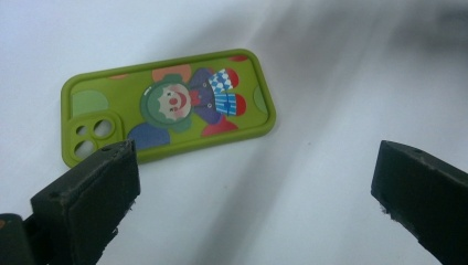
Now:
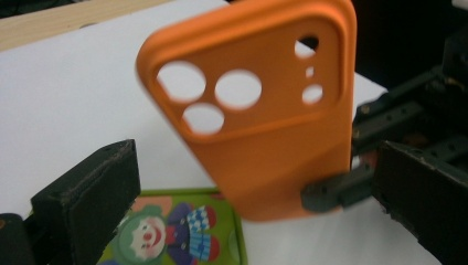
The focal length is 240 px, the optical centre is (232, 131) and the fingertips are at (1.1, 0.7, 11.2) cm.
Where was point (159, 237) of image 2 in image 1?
[185, 101]
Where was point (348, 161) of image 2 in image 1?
out of view
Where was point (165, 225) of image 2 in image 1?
[188, 90]
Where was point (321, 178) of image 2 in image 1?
out of view
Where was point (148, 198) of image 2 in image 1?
[166, 68]
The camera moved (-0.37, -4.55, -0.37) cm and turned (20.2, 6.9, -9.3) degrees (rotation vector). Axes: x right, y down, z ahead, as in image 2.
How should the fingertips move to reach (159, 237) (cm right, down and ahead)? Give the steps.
In image 1: (185, 101)
Lens distortion: small
With the camera's turn undone = (185, 101) rotated by (-20.2, -6.9, 9.3) degrees = (152, 177)
Shift in y = 177 - 237 = -60 px
Pixels from centre = 177 - 131 = 46 px
Depth = (focal length * move down - pixels from centre * move ahead) / shift = (240 * (-4.55) - 46 * (-0.37)) / (-60) = (-1092 - (-17.02)) / (-60) = -1074.98 / (-60) = 17.9 cm
Right of the camera = (x - centre x) * depth / focal length = (159 - 232) * 17.9 / 240 = -5.4 cm
Down from the camera = (y - centre y) * depth / focal length = (237 - 131) * 17.9 / 240 = 7.9 cm
Offset = (right, down, depth) - fingertips = (-5.4, 7.9, 17.9) - (1.1, 0.7, 11.2) = (-6.5, 7.2, 6.7) cm
Between the fingers? no
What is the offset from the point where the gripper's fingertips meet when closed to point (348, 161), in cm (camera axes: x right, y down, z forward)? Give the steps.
In image 1: out of view, so can't triangulate
Estimated depth ~ 12.3 cm
Right of the camera = (x - centre x) * depth / focal length = (348 - 232) * 12.3 / 240 = 5.9 cm
Down from the camera = (y - centre y) * depth / focal length = (161 - 131) * 12.3 / 240 = 1.5 cm
Offset = (right, down, depth) - fingertips = (5.9, 1.5, 12.3) - (1.1, 0.7, 11.2) = (4.8, 0.8, 1.1) cm
Between the fingers? maybe
